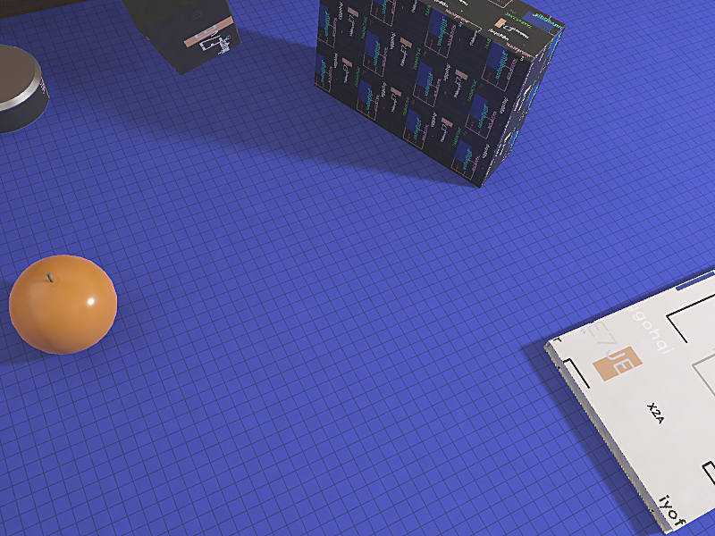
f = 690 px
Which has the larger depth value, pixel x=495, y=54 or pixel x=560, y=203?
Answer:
Pixel x=560, y=203
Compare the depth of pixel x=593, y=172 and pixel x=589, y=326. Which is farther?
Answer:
Pixel x=593, y=172
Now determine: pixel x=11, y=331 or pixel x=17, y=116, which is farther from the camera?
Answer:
Pixel x=17, y=116
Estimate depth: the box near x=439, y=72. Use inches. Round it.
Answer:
23 inches
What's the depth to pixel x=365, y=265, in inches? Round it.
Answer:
23 inches
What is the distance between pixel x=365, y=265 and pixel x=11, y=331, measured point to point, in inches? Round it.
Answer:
11 inches
